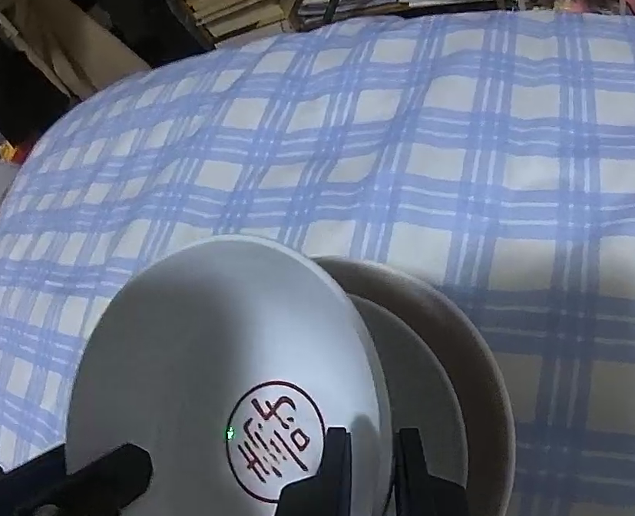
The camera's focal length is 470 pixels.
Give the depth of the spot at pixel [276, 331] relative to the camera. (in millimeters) 148 mm
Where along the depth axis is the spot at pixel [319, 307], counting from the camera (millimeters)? 131 mm
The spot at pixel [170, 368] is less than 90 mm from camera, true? no
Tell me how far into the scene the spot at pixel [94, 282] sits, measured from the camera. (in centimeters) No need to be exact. 32 cm
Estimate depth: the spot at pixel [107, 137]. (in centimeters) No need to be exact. 43 cm
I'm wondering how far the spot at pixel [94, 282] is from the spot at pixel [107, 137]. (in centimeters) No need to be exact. 18 cm
